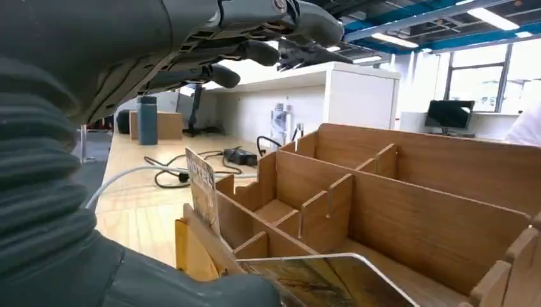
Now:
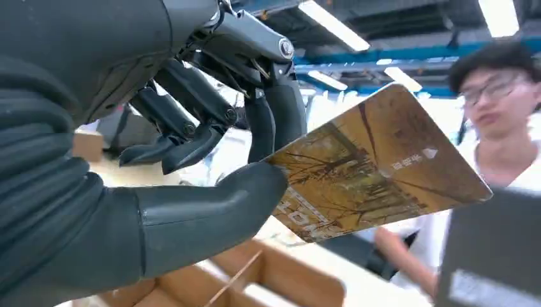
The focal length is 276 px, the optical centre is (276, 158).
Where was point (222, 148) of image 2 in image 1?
[294, 102]
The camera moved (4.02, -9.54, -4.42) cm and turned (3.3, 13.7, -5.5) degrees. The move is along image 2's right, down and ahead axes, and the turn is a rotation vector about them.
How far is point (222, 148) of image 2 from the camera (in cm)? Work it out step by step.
Same point in image 1: (294, 102)
Lens distortion: small
With the camera's turn undone = (294, 102) rotated by (-3.3, -13.7, 5.5) degrees = (232, 117)
Disparity in y = 117 − 148 = -31 px
Pixels from centre = 117 − 158 = -41 px
Depth = (focal length × move down − pixels from centre × move ahead) ÷ disparity = (276 × (-9.54) − (-41) × (-4.42)) ÷ (-31) = (-2633.04 − 181.22) ÷ (-31) = -2814.26 ÷ (-31) = 90.8 cm
